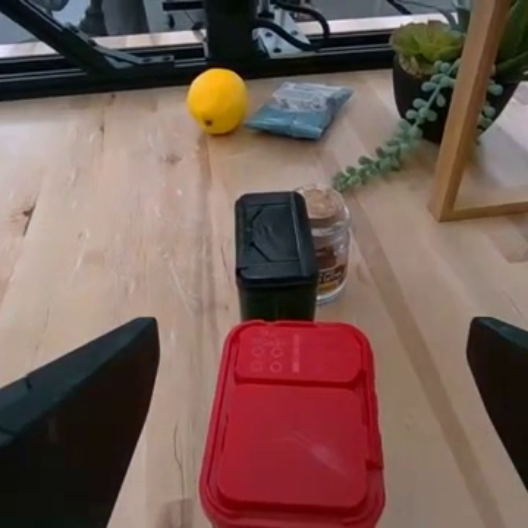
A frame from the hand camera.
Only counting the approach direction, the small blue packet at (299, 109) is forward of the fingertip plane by 13.2 in.
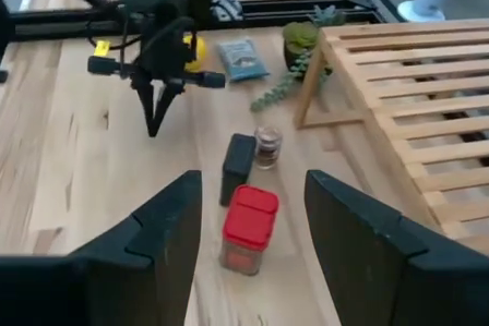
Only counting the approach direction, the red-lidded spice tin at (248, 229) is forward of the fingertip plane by 7.5 in.
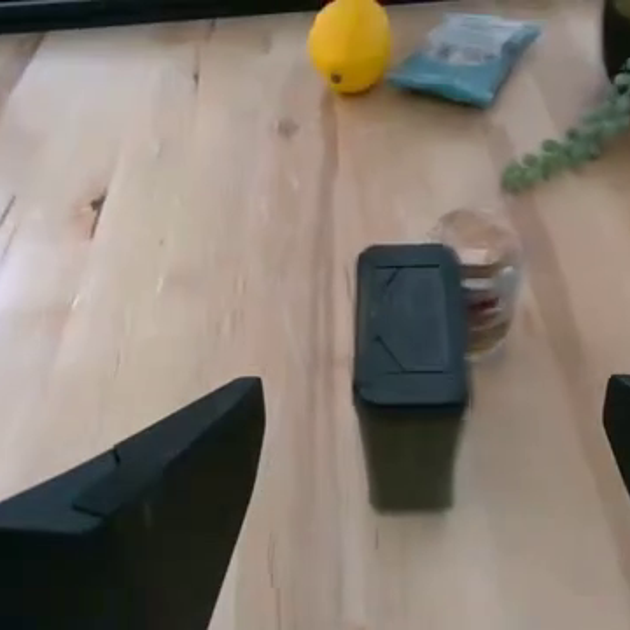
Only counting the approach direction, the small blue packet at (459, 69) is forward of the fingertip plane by 11.1 in.
